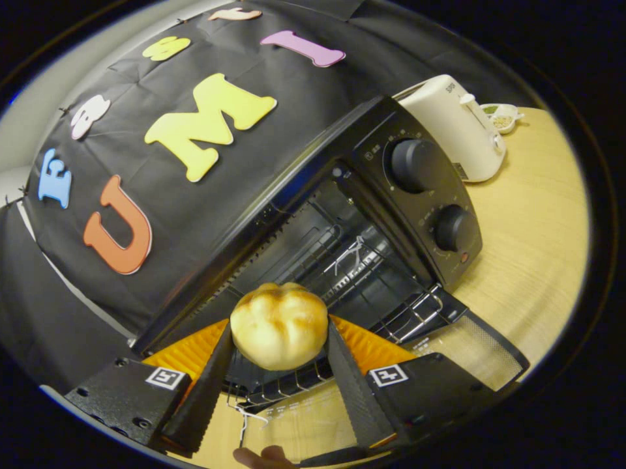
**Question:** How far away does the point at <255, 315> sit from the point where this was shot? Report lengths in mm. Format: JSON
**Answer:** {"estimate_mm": 110}

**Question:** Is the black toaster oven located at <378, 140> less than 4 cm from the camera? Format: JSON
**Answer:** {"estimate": false}

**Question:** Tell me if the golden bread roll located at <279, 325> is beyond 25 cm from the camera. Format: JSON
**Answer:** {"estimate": false}

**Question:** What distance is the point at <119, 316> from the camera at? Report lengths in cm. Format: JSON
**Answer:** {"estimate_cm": 46.9}

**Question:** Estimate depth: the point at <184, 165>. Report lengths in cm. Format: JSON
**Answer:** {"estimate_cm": 46.0}

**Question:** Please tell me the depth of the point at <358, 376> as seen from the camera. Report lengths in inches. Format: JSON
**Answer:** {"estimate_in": 2.5}

